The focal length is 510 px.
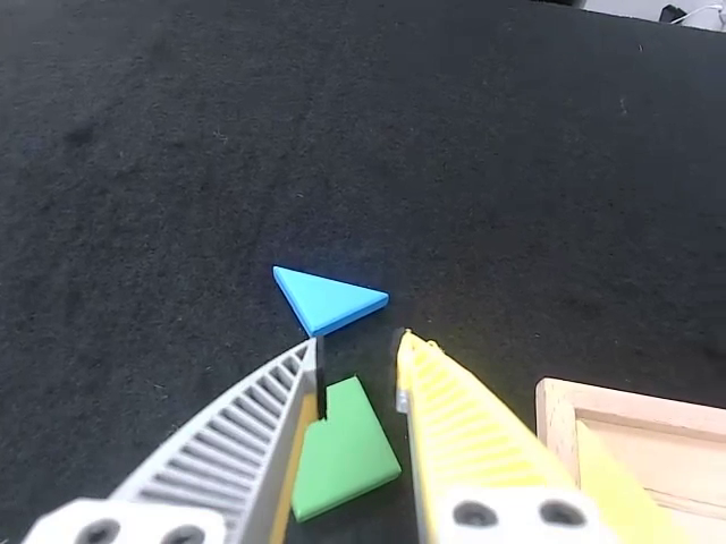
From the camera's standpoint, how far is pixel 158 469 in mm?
84

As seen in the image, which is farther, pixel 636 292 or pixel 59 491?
pixel 636 292

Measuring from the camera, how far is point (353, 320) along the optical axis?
17.2 centimetres

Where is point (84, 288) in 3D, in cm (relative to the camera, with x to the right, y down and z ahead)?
(-9.1, 0.8, 17.7)

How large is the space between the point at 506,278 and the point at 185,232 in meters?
0.121

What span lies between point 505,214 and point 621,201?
52mm

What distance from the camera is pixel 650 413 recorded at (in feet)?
0.516

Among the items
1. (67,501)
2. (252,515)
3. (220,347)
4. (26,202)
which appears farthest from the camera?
(26,202)

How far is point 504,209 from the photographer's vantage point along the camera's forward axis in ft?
0.689

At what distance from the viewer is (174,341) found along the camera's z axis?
0.168m

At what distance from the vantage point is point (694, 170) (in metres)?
0.230

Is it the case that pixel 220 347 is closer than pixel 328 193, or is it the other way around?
pixel 220 347

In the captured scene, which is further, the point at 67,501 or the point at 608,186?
the point at 608,186

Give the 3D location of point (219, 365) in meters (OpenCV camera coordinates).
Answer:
(-0.042, 0.032, 0.164)

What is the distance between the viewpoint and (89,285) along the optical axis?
178mm

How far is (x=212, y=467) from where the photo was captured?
0.085 metres

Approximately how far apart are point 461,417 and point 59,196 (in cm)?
17.4

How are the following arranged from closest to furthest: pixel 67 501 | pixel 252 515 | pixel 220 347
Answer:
1. pixel 252 515
2. pixel 67 501
3. pixel 220 347

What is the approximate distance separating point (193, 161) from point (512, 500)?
0.598 ft

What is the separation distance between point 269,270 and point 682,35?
0.915 feet

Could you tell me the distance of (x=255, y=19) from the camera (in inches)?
11.08

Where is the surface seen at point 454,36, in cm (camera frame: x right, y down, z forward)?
(5.6, -12.5, 28.2)

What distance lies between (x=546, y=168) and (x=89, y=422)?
198 mm
